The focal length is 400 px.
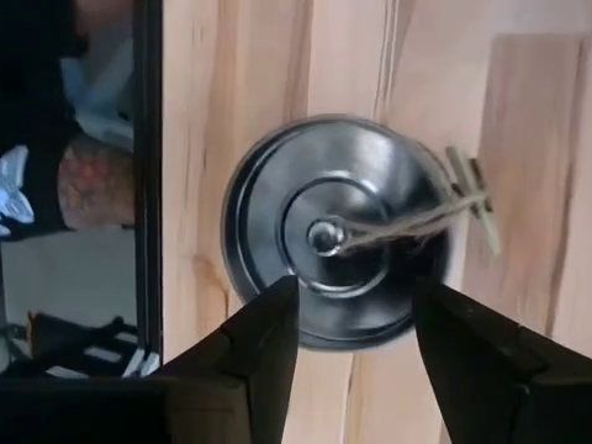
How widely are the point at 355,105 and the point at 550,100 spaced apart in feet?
0.292

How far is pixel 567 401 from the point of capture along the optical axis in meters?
0.047

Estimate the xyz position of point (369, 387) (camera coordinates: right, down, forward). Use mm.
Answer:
(41, 91, 217)

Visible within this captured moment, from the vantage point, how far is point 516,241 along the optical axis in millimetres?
180

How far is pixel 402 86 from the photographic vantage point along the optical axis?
0.630 ft

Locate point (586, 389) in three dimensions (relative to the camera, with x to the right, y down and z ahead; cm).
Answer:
(3.4, 2.0, 4.4)

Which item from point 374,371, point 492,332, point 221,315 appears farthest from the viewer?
point 221,315

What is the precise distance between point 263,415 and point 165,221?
211mm

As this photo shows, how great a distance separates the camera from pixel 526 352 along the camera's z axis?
0.062 metres

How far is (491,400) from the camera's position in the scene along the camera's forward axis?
0.065m

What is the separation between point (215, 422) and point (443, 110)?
7.02 inches

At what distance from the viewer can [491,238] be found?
0.184 metres

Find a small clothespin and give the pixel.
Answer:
[472, 196]

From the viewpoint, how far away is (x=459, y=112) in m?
0.183

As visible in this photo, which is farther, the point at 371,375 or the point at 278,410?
the point at 371,375

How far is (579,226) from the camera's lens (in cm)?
17.0

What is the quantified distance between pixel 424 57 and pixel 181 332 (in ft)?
0.714

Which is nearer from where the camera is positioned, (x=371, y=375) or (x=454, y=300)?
(x=454, y=300)
